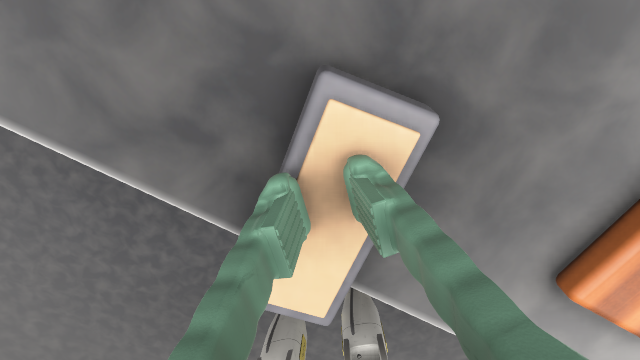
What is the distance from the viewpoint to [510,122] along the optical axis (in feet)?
0.63

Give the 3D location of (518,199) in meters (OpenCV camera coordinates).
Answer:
(0.113, 0.011, 0.212)

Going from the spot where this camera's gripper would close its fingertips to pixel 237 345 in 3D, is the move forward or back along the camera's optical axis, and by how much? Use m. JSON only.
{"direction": "back", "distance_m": 0.067}

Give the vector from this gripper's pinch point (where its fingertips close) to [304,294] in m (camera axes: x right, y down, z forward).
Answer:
(-0.011, 0.056, 0.030)

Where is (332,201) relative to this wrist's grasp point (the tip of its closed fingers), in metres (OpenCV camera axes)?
(0.003, 0.003, 0.004)

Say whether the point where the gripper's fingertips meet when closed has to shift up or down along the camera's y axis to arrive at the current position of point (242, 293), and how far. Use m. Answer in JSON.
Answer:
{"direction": "down", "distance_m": 0.029}

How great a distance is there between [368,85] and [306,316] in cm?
13.6

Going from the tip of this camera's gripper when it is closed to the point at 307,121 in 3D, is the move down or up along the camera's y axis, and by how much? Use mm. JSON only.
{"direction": "up", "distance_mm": 33}

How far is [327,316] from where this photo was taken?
0.22 meters

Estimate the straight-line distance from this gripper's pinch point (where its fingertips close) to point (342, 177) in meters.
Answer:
0.01

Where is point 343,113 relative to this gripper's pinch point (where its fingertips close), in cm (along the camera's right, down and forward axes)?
(0.7, -3.6, -1.4)

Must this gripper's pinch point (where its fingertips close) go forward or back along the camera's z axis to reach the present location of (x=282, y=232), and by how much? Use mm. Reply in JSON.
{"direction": "back", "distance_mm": 32}

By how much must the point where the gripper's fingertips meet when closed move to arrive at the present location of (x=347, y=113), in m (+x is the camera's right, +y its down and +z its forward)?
(0.009, -0.036, -0.014)

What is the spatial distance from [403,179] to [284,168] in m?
0.06

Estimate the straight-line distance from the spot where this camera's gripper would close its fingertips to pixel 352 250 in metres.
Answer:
0.04

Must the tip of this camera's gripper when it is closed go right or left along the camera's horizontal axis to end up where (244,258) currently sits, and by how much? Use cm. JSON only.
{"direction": "left", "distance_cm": 2.9}

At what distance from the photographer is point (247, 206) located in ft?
0.69

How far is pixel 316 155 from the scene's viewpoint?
17.0 centimetres

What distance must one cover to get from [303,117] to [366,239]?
0.07m

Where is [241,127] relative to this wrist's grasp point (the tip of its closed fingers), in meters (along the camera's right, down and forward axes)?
(-0.043, -0.034, 0.013)
